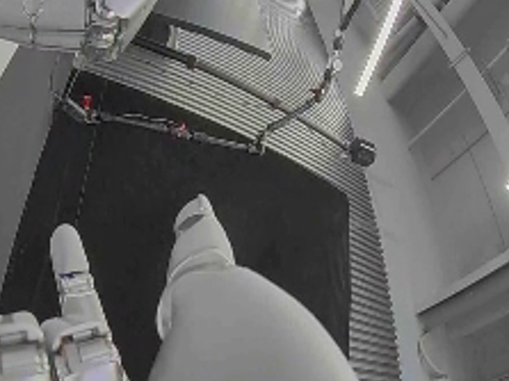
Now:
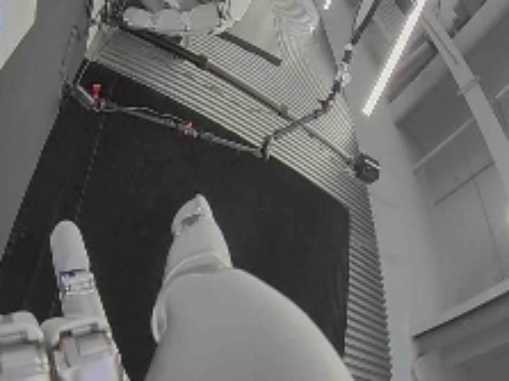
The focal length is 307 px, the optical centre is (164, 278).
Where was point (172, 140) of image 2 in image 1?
[166, 143]
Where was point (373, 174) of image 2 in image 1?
[369, 157]
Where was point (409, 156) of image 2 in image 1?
[404, 133]
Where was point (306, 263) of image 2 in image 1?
[307, 252]
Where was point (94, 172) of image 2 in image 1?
[90, 182]
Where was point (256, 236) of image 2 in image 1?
[256, 230]
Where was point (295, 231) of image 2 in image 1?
[294, 221]
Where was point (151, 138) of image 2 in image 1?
[145, 141]
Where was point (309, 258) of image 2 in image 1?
[309, 247]
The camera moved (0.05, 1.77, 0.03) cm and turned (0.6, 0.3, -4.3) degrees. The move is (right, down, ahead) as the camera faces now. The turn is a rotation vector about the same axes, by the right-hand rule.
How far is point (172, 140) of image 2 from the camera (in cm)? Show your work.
Same point in image 1: (166, 143)
Lens distortion: too large to triangulate
Depth by eye ≈ 100.2 cm
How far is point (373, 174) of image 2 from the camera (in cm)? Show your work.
Same point in image 1: (369, 157)
Lens distortion: too large to triangulate
Depth by eye ≈ 94.5 cm
